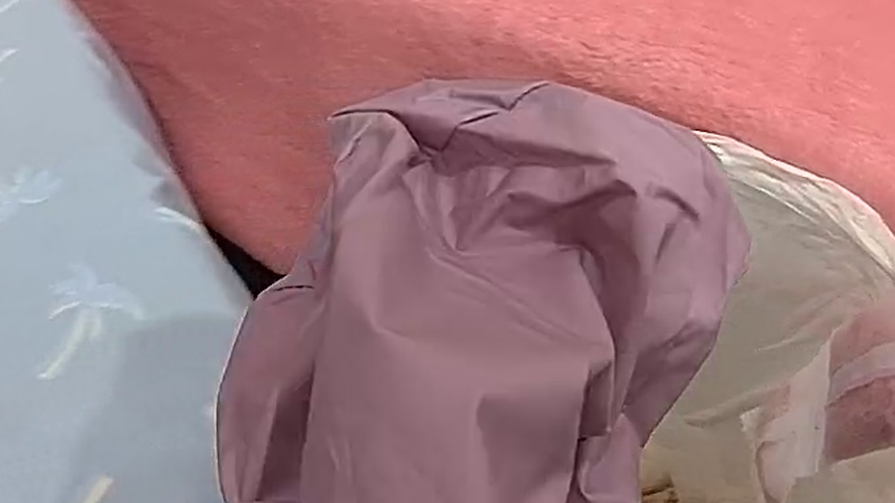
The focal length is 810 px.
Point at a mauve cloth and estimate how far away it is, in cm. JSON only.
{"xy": [519, 266], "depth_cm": 11.1}
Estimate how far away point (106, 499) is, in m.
0.224
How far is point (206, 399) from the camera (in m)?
0.256
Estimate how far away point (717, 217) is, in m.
0.133
